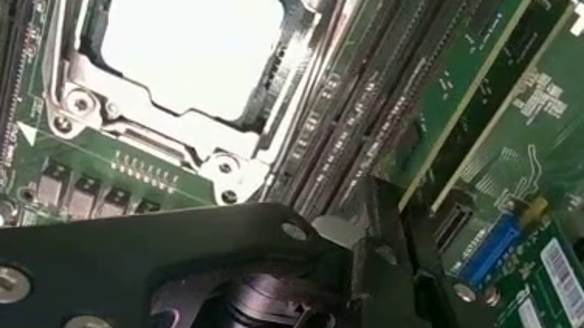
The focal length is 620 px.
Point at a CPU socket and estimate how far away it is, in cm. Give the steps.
Pixel: (202, 23)
Edge pixels: (58, 8), (334, 52)
Size in the image = √((334 − 58)² + (52 − 8)²) = 279 px
Actual size ≈ 7.7 cm
Depth = focal length × actual size / size in the image = 620 × 7.7 / 279 = 17.1 cm
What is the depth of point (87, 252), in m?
0.086
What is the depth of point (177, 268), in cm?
9.3
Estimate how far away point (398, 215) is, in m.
0.154
